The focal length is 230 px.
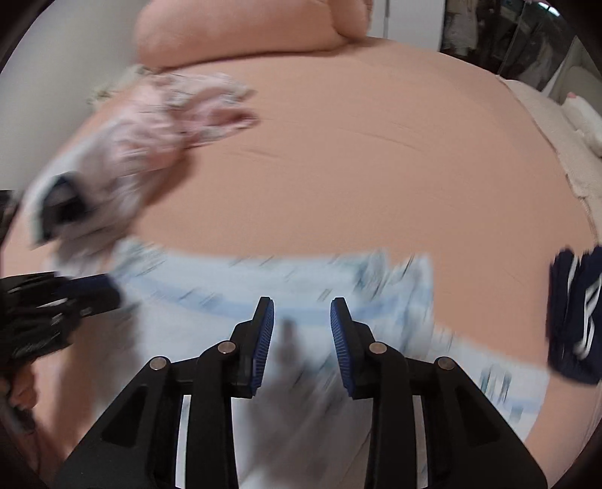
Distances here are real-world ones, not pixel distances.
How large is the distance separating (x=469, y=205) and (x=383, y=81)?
0.302 m

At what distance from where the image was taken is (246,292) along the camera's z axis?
15.6cm

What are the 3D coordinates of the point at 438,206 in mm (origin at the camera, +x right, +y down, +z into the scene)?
(128, -40, 186)

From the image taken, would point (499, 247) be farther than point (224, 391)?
Yes

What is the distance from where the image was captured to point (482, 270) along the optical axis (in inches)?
6.03

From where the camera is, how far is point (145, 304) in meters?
0.156

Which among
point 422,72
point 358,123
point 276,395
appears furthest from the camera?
point 422,72

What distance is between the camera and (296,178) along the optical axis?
21.0cm

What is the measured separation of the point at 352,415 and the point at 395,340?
0.177ft

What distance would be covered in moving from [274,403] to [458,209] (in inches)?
8.77

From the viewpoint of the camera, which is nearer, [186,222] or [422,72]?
[186,222]

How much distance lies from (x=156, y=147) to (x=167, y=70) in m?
0.634

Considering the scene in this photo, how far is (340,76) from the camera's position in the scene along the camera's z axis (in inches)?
13.36

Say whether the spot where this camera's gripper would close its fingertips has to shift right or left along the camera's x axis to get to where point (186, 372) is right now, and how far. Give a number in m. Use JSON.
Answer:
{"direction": "left", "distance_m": 0.040}

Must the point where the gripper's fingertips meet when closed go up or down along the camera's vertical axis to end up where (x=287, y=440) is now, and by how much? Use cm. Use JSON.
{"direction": "down", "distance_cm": 7.9}

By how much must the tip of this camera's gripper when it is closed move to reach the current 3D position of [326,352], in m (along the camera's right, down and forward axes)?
(0.014, 0.027, 0.003)

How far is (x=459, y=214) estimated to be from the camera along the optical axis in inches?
7.13

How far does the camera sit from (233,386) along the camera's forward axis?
62 mm

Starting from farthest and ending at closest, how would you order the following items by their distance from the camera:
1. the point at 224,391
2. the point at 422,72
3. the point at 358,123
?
1. the point at 422,72
2. the point at 358,123
3. the point at 224,391

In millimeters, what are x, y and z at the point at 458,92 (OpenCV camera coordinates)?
(343, -340, 327)

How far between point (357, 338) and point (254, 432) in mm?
97

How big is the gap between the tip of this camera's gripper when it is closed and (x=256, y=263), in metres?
0.058

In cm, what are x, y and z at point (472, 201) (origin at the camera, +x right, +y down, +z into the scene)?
(17.6, -4.9, 18.7)

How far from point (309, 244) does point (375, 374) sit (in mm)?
120

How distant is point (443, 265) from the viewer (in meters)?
0.159

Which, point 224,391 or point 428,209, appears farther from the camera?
point 428,209

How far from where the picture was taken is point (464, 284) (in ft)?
0.492
